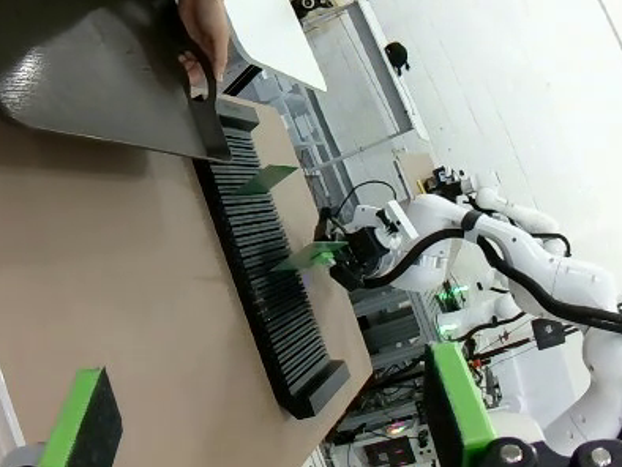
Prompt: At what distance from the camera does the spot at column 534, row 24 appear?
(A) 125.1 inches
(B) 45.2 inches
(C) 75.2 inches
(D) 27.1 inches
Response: (A)

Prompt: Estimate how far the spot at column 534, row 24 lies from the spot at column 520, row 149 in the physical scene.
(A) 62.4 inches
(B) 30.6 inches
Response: (B)

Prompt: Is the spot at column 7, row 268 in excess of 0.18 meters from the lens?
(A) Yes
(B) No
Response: (A)

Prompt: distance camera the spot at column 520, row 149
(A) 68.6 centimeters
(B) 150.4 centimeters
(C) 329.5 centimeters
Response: (C)

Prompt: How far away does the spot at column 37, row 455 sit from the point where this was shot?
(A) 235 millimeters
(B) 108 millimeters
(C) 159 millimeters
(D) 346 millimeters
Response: (B)

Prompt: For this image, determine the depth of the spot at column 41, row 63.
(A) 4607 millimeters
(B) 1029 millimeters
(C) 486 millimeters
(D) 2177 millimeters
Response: (C)

